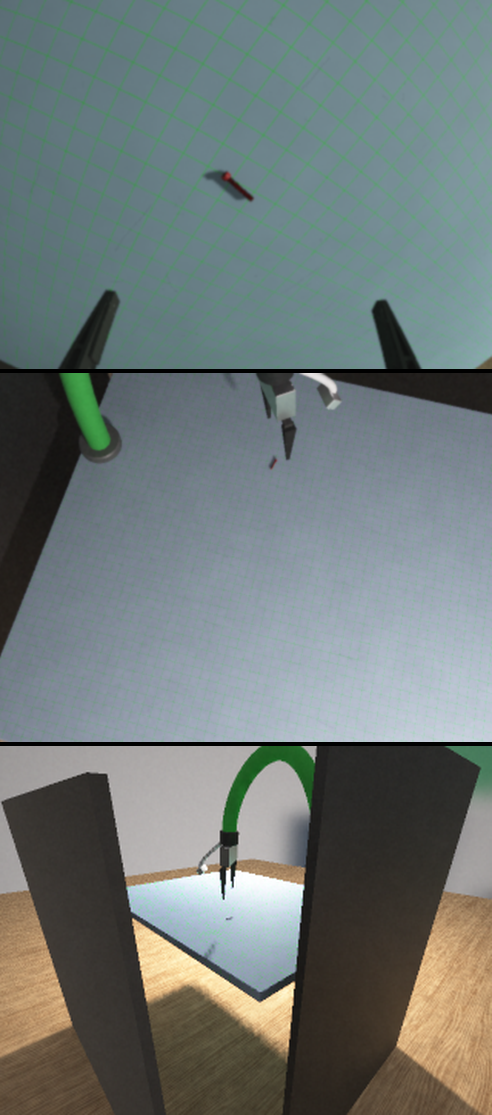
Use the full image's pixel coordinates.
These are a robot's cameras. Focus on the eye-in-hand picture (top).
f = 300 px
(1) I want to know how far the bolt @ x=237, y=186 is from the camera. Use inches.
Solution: 7.6 inches.
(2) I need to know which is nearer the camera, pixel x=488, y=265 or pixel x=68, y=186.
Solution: Pixel x=68, y=186.
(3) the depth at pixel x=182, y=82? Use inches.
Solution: 6.5 inches.
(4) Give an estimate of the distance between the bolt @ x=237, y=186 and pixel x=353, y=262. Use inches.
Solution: 4.9 inches.
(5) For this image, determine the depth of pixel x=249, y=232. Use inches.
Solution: 8.5 inches.
